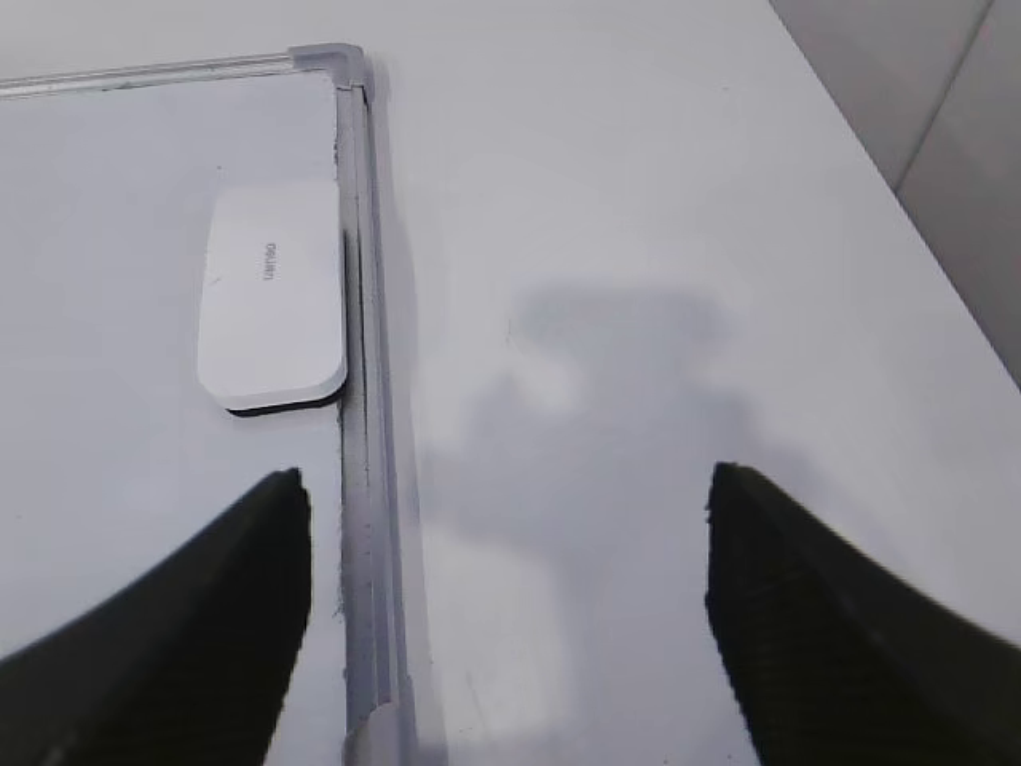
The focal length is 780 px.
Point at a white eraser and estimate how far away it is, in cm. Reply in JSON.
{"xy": [272, 319], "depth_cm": 34.0}
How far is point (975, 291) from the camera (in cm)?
70.9
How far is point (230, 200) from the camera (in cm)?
38.7
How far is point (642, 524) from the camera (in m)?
0.32
